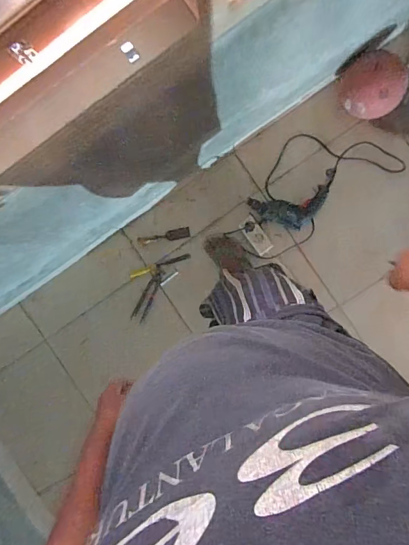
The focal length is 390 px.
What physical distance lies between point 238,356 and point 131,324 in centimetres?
118.0

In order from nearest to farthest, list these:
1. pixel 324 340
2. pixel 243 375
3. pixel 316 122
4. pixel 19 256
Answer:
pixel 243 375 → pixel 324 340 → pixel 19 256 → pixel 316 122

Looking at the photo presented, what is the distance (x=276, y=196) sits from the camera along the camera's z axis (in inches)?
55.12

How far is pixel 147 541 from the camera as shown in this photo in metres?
0.249

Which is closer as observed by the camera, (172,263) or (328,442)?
(328,442)

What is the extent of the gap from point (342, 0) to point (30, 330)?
1440 mm

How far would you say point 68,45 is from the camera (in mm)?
603

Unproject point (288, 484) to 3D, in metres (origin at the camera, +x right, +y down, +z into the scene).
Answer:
(0.048, 0.122, 0.227)

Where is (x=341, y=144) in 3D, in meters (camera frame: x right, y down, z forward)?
(0.473, -0.440, 1.355)

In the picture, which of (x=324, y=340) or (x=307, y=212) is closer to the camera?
(x=324, y=340)

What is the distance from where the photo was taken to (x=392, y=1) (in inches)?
39.35

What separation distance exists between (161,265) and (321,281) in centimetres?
58.7

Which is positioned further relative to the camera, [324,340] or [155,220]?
[155,220]

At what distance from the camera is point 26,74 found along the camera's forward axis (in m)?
0.620

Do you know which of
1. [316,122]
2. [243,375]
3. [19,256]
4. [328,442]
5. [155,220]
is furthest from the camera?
[155,220]

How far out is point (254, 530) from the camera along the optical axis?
0.698 feet

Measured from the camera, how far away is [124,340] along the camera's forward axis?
1530 millimetres

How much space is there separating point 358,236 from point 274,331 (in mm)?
1064

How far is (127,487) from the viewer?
0.314 m

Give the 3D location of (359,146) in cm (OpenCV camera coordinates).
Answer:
(53.6, -43.7, 136.2)

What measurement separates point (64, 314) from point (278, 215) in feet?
2.965

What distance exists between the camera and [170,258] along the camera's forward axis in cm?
146.9

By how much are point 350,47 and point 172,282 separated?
0.945 metres
